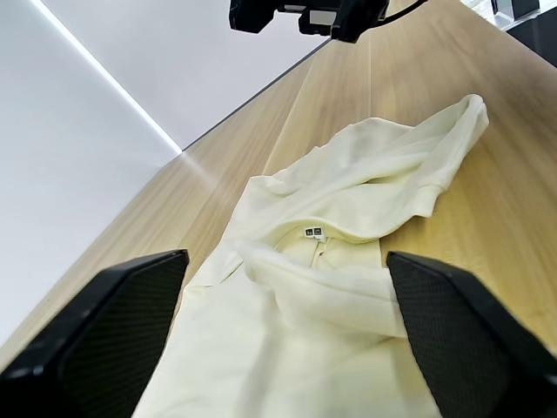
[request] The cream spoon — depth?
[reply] The camera can't see the cream spoon from here.
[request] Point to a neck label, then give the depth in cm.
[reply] column 312, row 232, 20.1 centimeters
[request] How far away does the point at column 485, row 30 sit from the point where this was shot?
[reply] 28.1 centimeters
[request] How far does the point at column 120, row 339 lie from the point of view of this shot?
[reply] 6.2 centimeters
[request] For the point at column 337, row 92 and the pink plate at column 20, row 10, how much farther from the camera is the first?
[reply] I can't answer that: there isn't a pink plate in the photo.
